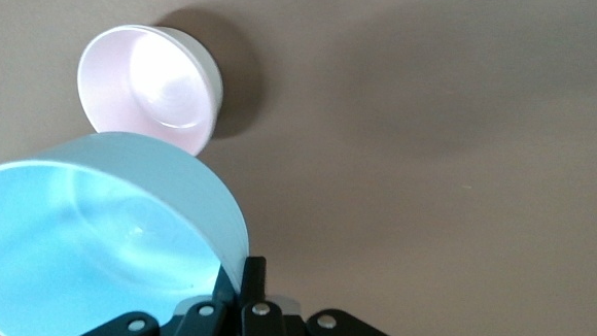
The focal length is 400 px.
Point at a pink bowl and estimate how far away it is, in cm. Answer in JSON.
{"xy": [144, 85], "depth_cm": 34.7}
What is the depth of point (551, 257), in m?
0.333
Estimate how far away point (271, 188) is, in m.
0.385
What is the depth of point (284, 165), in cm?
37.0
